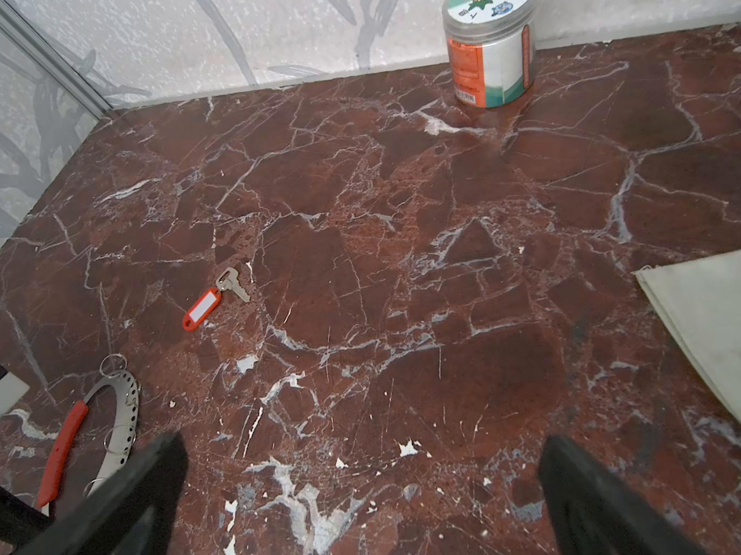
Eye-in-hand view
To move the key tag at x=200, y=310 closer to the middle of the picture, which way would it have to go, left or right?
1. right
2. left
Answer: 1
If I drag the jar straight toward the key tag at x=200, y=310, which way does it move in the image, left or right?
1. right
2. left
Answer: 2
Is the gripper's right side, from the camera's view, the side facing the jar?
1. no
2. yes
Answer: 2
